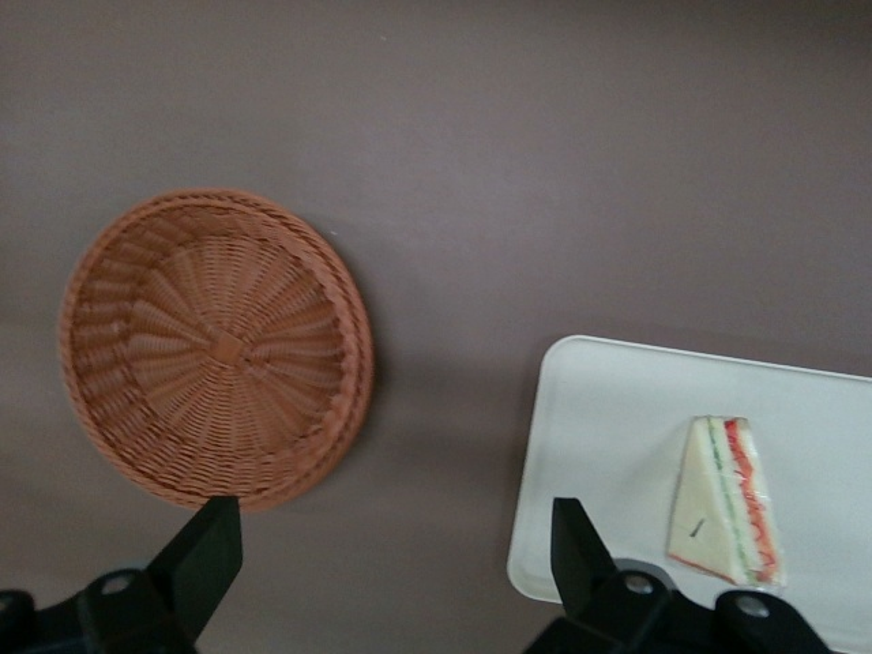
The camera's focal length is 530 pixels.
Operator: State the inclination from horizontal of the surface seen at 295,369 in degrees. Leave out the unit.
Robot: 1
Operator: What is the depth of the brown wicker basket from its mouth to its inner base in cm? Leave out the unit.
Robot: 5
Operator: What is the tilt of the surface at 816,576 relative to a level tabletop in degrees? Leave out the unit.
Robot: 0
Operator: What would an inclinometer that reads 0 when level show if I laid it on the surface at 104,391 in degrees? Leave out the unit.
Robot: 58
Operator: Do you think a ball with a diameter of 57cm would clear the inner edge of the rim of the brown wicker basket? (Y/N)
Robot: N
